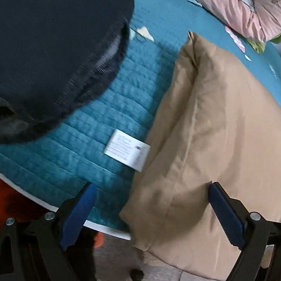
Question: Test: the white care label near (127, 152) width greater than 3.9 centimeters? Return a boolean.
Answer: False

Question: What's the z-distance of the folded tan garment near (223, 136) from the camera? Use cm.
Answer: 12 centimeters, roughly.

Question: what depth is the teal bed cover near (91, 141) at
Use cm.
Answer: The camera is 13 centimeters from the teal bed cover near (91, 141).

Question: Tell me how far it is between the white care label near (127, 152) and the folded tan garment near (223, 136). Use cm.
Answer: approx 9 centimeters

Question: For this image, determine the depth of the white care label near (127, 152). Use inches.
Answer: Depth: 5 inches.

